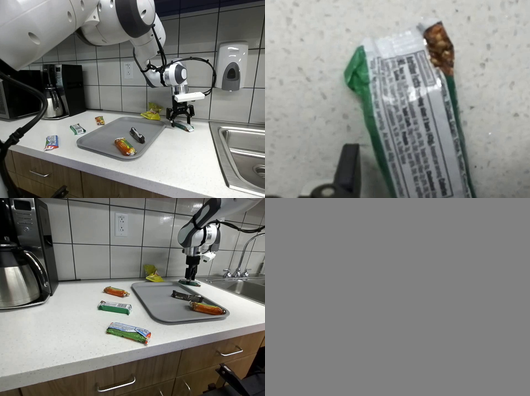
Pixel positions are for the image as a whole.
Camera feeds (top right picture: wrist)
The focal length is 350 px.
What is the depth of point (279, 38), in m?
0.165
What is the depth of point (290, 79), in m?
0.170
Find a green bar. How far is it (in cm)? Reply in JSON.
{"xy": [418, 140], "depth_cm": 14.7}
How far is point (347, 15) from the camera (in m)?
0.160
